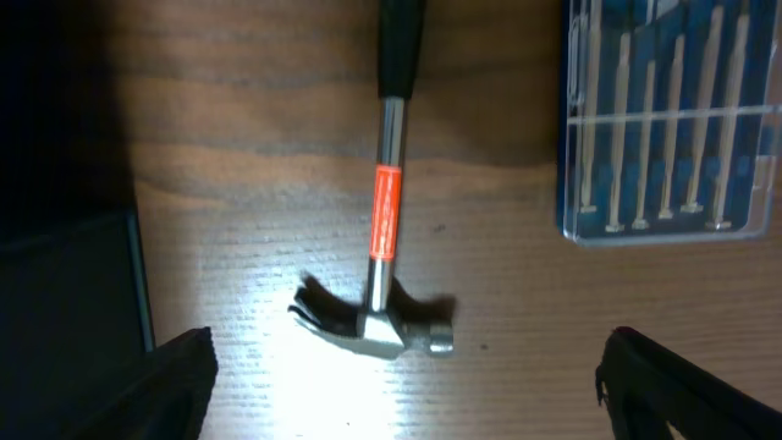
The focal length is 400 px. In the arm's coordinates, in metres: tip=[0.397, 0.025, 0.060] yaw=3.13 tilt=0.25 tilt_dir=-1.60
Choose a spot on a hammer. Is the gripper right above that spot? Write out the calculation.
Hammer: at (368, 329)
Going straight down, the gripper lands at: (387, 281)
Offset right in the image ~ -0.007 m
Offset up in the image ~ -0.020 m
Image right, in the arm's axes = (cos(yaw), sin(yaw)) = (cos(3.13), sin(3.13)) = (-1.000, 0.012)
Image up, in the arm's axes = (-sin(yaw), cos(yaw)) = (-0.012, -1.000)
Move = offset right * image right + offset up * image up = -0.007 * (-1.000, 0.012) + (-0.020) * (-0.012, -1.000) = (0.007, 0.020) m
Target = tip + move = (0.397, 0.025) + (0.007, 0.020) = (0.404, 0.045) m
Distance to move = sqrt(0.007**2 + 0.020**2) = 0.021 m
Lined up (within 0.02 m)? 0.021 >= 0.02, so no
